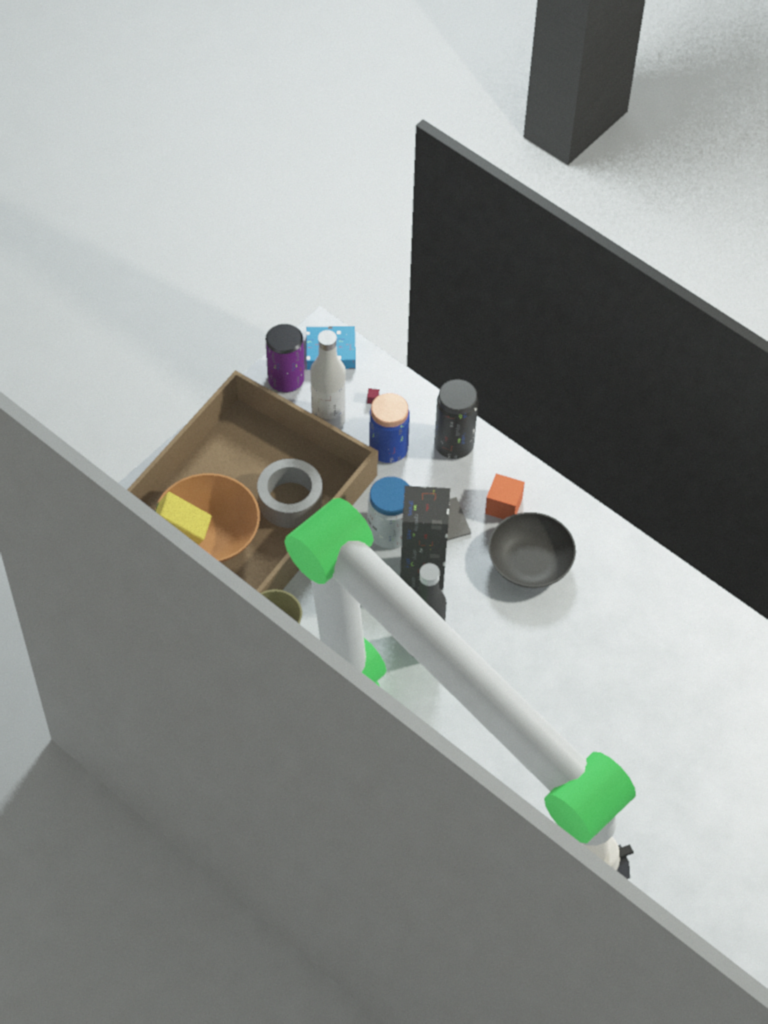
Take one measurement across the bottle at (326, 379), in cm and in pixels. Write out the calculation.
Real size ≈ 5.9 cm
Edges: (310, 379), (345, 379)
Size in the image = 345 − 310 = 35 px
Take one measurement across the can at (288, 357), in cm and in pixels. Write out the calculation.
Real size ≈ 6.4 cm
Edges: (266, 358), (303, 357)
Size in the image = √((303 − 266)² + (358 − 357)²) = 37 px
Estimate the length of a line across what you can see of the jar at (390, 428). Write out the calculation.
Real size ≈ 6.6 cm
Edges: (369, 428), (408, 428)
Size in the image = 408 − 369 = 39 px
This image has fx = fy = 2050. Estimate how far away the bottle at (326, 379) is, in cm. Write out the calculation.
Distance from the camera = focal length × real size ÷ size in the image = 2050 × 5.9 ÷ 35 = 345.6 cm
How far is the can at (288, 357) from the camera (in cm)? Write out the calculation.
Distance from the camera = focal length × real size ÷ size in the image = 2050 × 6.4 ÷ 37 = 354.6 cm
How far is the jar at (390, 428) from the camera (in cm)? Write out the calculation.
Distance from the camera = focal length × real size ÷ size in the image = 2050 × 6.6 ÷ 39 = 346.9 cm
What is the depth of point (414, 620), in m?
2.85
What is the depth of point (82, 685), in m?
3.54
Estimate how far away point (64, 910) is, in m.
3.74
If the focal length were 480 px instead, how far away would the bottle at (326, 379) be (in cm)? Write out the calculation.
Distance from the camera = focal length × real size ÷ size in the image = 480 × 5.9 ÷ 35 = 80.9 cm
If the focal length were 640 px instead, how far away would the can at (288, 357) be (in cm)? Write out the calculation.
Distance from the camera = focal length × real size ÷ size in the image = 640 × 6.4 ÷ 37 = 110.7 cm
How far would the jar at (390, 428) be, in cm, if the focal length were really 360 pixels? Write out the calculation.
Distance from the camera = focal length × real size ÷ size in the image = 360 × 6.6 ÷ 39 = 60.9 cm
